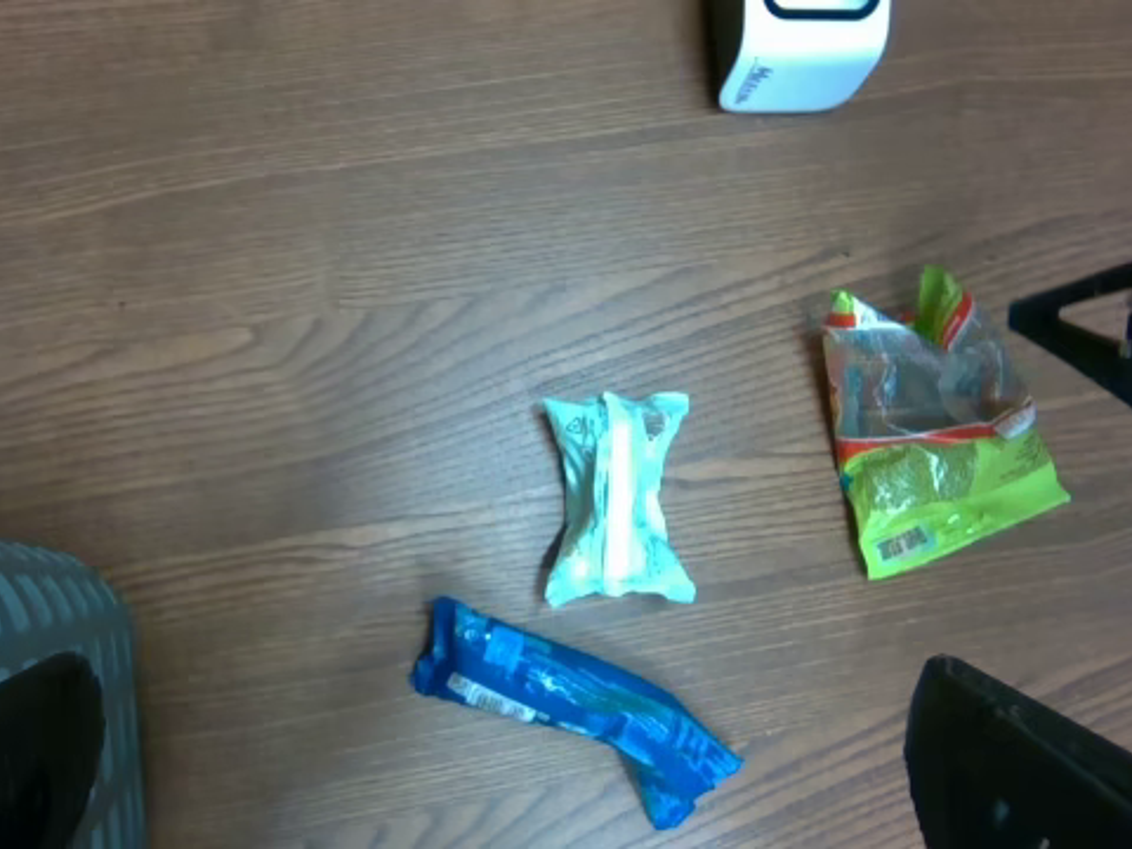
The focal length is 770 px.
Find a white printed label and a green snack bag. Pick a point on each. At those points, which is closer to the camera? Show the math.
White printed label: at (486, 699), depth ≈ 40.1 cm
Green snack bag: at (949, 472), depth ≈ 44.7 cm
Depths: 40.1 < 44.7
Closer: white printed label
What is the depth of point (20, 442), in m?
0.425
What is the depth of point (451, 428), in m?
0.451
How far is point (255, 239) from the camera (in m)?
0.454
